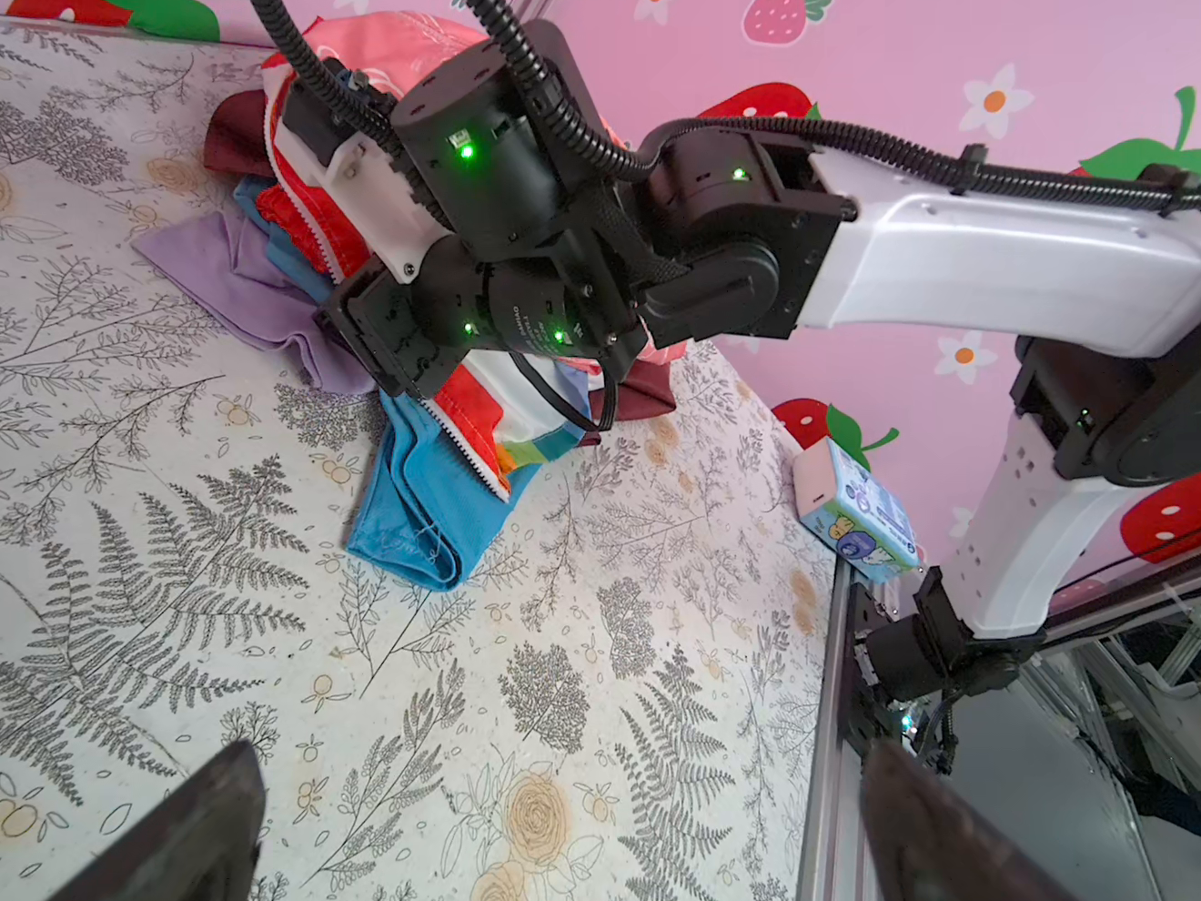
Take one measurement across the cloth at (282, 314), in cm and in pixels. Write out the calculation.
Real size ≈ 14.4 cm
Edge pixels: (180, 223), (368, 390)
Apparent size = √((368 - 180)² + (390 - 223)²) = 251 px
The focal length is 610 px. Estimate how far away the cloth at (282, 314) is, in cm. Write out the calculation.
Distance from the camera = focal length × real size / apparent size = 610 × 14.4 / 251 = 35.0 cm
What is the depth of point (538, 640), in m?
0.37
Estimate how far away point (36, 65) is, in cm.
36.8
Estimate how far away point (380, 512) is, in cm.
34.0
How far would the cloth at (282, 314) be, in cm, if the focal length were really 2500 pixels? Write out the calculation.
Distance from the camera = focal length × real size / apparent size = 2500 × 14.4 / 251 = 143.4 cm
